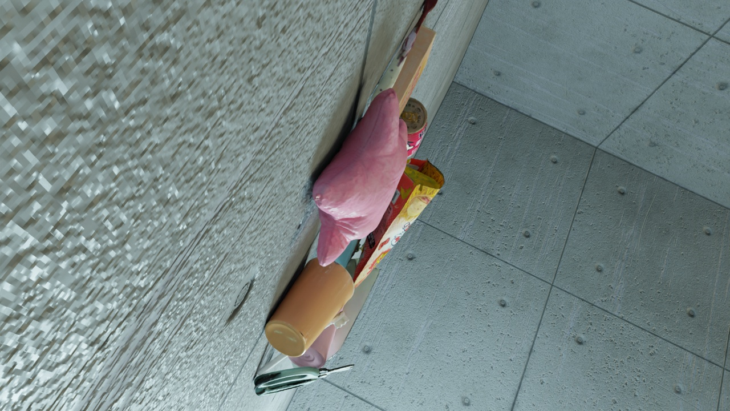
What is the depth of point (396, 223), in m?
0.74
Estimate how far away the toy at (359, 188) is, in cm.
55.2
